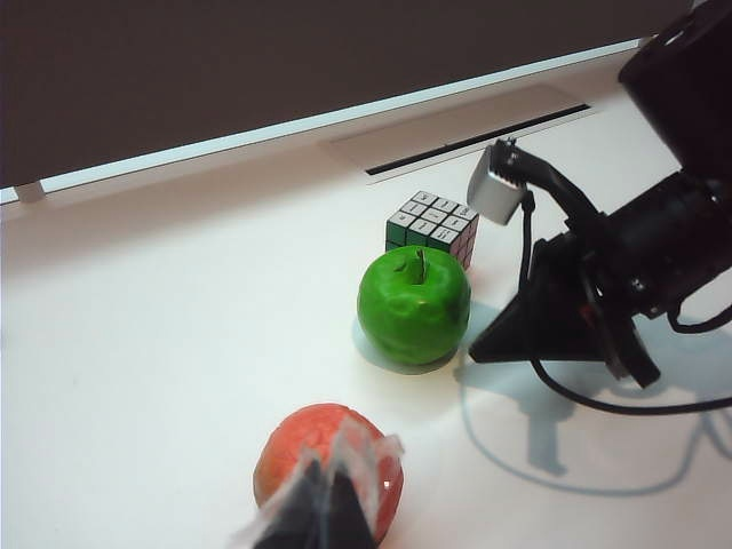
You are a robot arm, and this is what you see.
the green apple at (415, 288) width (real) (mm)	75
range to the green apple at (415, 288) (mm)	339
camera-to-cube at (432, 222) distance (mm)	410
